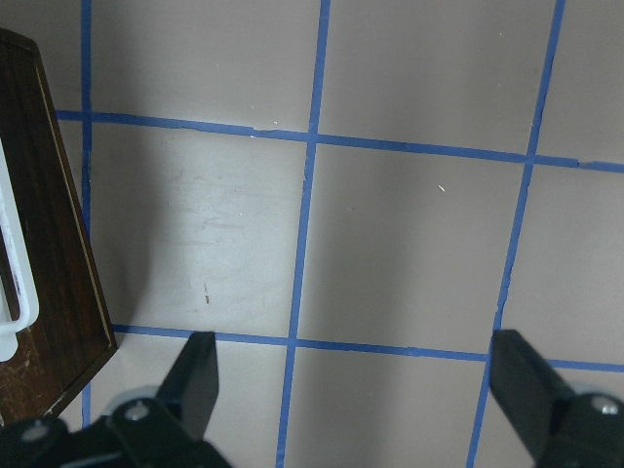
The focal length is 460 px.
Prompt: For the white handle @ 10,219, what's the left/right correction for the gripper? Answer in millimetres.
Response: 238 mm to the left

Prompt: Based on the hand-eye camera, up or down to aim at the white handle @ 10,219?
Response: up

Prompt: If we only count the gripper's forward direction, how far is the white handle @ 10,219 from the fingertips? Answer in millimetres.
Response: ~168 mm

